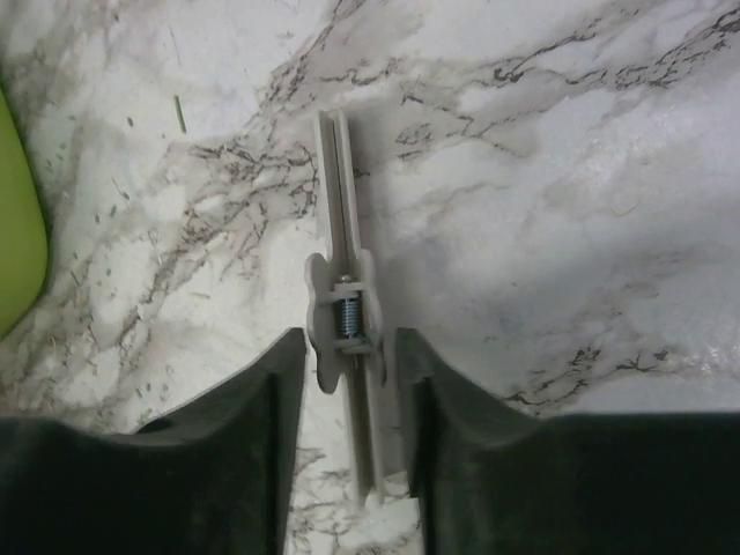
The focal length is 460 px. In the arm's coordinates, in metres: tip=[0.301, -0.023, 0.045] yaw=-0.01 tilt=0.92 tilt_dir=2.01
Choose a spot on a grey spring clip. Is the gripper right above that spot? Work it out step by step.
Grey spring clip: at (345, 323)
Spot straight below the gripper: (360, 332)
Offset right in the image: about -0.005 m
Offset up in the image: about 0.003 m
Image right, in the arm's axes = (cos(yaw), sin(yaw)) = (cos(-0.01), sin(-0.01)) = (1.000, -0.010)
Image up, in the arm's axes = (-sin(yaw), cos(yaw)) = (0.010, 1.000)
Move = offset right * image right + offset up * image up = -0.005 * (1.000, -0.010) + 0.003 * (0.010, 1.000) = (-0.005, 0.003) m
Target = tip + move = (0.301, -0.023) + (-0.005, 0.003) = (0.296, -0.020) m
Length of the move = sqrt((-0.005)^2 + 0.003^2) = 0.006 m
Lined up (within 0.02 m)? 0.006 < 0.02, so yes
